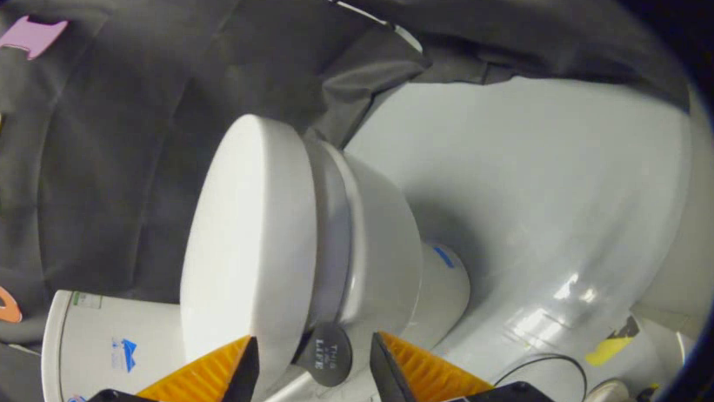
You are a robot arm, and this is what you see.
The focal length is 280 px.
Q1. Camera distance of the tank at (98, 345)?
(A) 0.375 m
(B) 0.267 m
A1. (B)

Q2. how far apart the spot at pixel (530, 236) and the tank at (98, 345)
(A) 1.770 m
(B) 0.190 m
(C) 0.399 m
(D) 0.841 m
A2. (D)

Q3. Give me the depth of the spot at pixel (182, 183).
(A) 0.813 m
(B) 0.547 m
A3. (A)

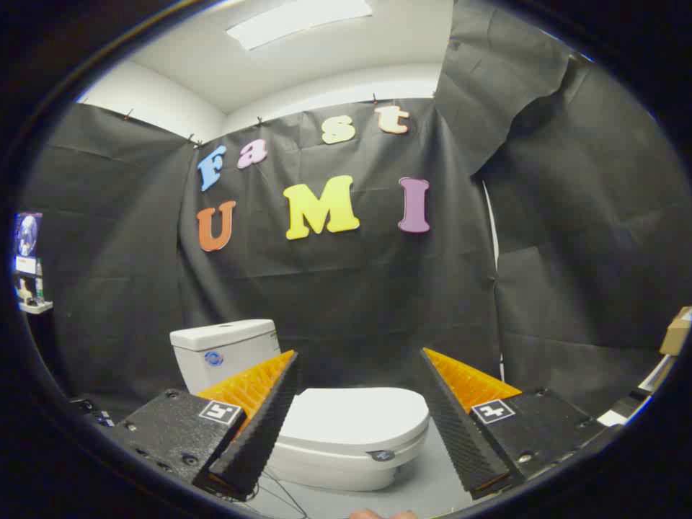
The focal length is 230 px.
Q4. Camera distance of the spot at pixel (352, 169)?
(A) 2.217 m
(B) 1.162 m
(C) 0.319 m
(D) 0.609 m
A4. (B)

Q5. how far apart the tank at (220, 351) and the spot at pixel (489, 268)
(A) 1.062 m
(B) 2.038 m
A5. (A)

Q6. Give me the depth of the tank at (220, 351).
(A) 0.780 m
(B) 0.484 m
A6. (B)

